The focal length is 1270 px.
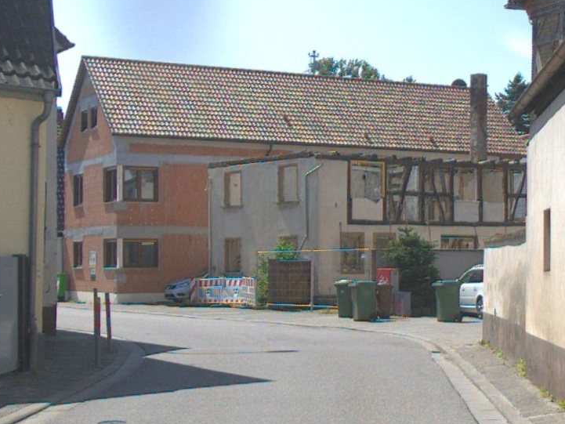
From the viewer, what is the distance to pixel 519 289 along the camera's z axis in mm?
19254

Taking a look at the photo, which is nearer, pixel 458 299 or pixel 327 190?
pixel 458 299

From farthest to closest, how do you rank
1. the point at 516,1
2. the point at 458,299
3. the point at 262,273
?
1. the point at 262,273
2. the point at 458,299
3. the point at 516,1

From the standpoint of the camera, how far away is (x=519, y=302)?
19199 millimetres

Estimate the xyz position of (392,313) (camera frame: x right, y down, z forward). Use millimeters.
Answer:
(3230, 2846, 37201)

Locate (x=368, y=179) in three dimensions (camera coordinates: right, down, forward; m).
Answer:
(3.48, -1.25, 51.11)

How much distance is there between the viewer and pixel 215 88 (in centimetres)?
5999

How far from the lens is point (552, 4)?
78.9 ft

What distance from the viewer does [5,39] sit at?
1885 centimetres

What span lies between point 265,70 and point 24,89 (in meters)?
44.7

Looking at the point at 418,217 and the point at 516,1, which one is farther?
the point at 418,217

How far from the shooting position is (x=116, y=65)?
58979 millimetres

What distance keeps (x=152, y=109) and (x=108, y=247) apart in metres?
6.14

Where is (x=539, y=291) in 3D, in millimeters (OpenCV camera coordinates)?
(3169, 931, 15389)

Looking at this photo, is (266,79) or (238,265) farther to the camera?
(266,79)

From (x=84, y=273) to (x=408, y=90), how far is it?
18884 mm

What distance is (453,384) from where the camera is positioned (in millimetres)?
16079

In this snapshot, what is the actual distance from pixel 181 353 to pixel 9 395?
6.65m

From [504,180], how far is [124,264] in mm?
16778

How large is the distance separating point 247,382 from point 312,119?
44.1 m

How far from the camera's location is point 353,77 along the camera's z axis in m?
64.7

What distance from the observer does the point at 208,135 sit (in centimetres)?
5663

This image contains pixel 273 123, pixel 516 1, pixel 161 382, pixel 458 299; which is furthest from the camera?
pixel 273 123
